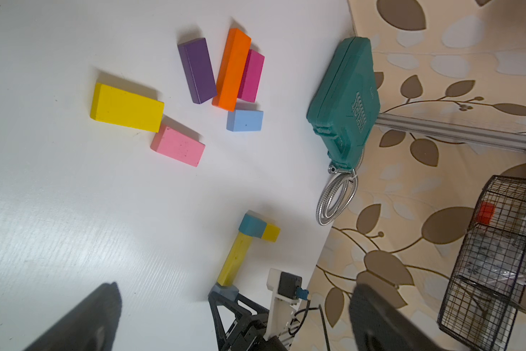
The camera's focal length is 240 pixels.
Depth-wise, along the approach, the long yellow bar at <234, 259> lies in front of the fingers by 9 in.
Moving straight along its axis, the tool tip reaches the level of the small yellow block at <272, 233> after 12 in.
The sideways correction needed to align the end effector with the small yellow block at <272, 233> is 3 in right.
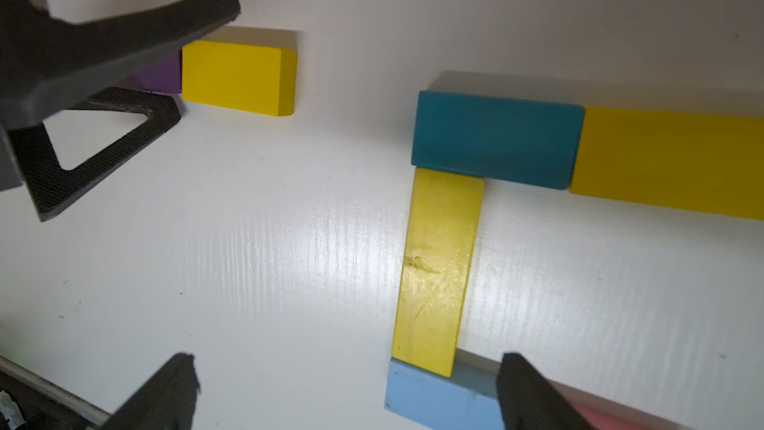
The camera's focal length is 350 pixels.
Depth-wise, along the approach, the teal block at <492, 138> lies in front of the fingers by 3 in.
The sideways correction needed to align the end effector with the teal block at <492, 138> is 2 in right.
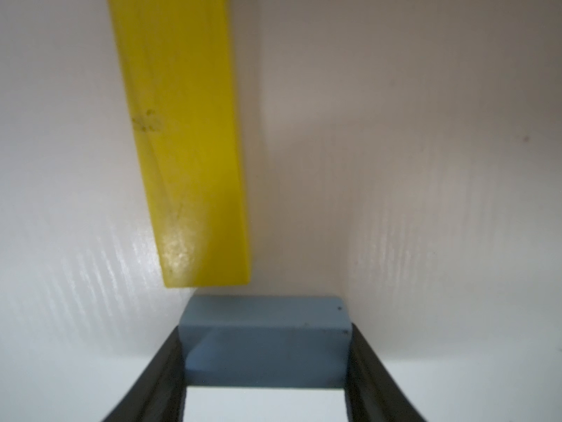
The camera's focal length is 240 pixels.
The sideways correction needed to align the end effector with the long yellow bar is 1 in left.
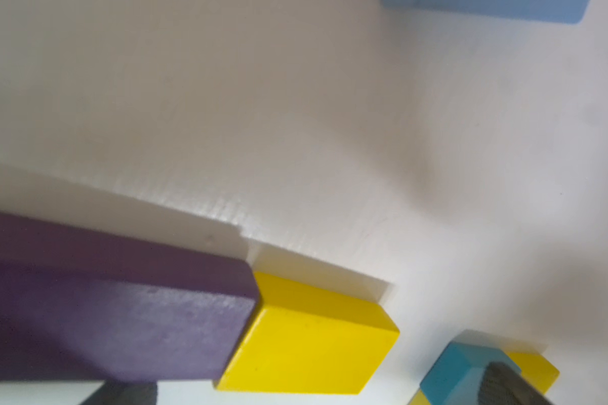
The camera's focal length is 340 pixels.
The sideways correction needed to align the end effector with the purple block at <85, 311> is 2 in left.
